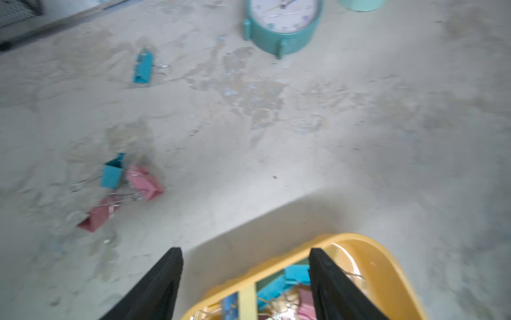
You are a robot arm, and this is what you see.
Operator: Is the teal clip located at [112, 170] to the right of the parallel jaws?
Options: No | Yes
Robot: No
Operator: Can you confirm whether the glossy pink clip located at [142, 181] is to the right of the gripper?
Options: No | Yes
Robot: No
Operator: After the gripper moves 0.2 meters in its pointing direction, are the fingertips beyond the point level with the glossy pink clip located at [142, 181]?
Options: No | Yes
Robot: Yes
